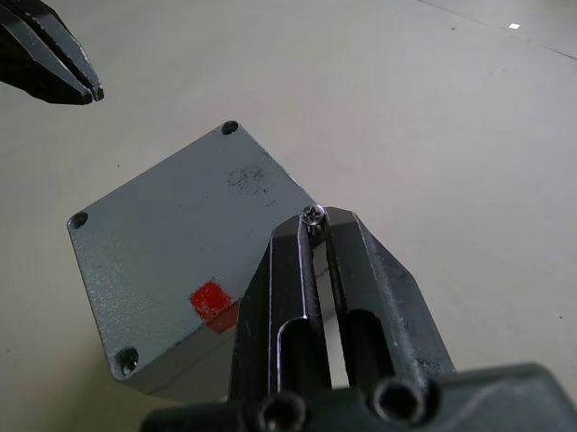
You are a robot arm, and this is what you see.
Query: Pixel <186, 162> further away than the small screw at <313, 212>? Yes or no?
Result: yes
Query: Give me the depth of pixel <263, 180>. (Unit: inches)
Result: 4.9 in
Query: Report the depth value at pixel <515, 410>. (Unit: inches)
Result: 1.8 in
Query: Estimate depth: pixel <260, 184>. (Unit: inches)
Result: 4.9 in
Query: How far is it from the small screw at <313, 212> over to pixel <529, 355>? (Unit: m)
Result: 0.104 m
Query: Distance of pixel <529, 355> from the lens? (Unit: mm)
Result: 134 mm
